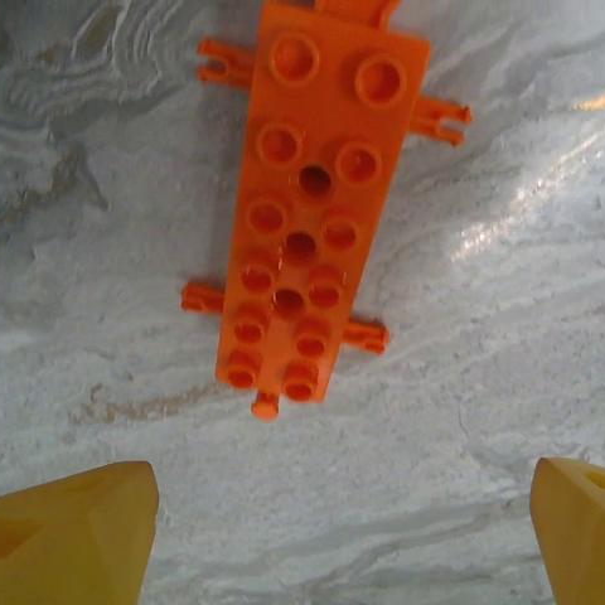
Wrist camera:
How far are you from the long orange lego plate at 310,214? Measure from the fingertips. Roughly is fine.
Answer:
6 cm.
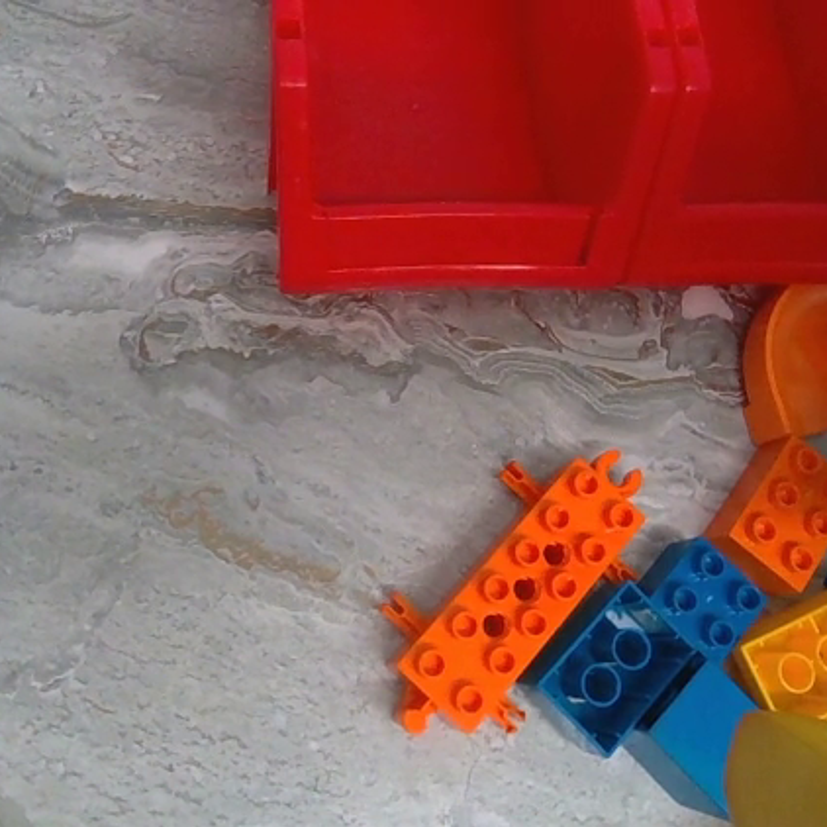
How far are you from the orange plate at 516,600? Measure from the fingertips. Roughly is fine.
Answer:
17 cm.
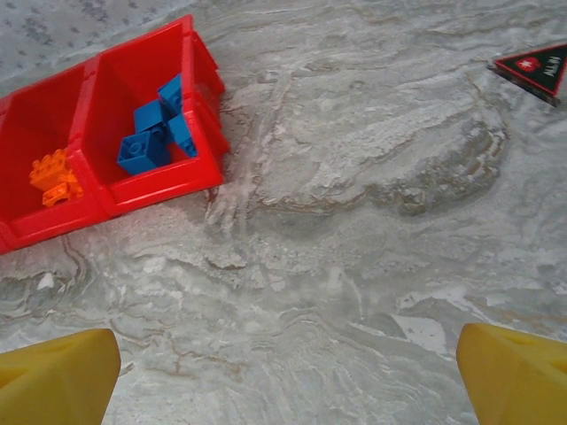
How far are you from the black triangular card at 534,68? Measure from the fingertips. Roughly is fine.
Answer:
31 cm.
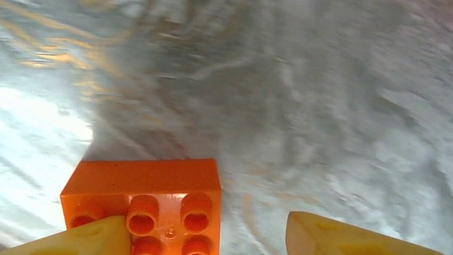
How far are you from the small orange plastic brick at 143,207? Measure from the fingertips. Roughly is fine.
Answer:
2 cm.
